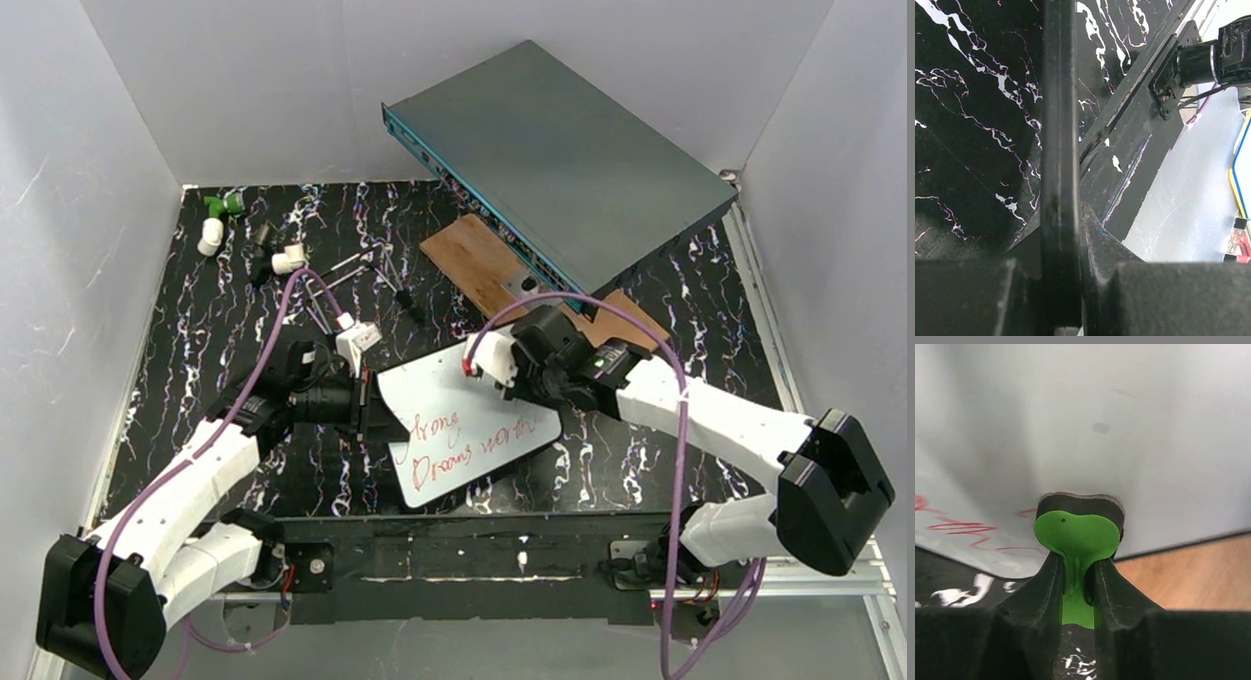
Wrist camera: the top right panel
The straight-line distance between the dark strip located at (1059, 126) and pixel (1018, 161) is 215 millimeters.
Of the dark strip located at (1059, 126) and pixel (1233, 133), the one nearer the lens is the dark strip located at (1059, 126).
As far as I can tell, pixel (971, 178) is 245 millimeters from the camera.
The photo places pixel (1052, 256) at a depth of 65 millimeters.
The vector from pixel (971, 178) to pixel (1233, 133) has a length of 685 millimeters.
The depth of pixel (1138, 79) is 426 millimeters.
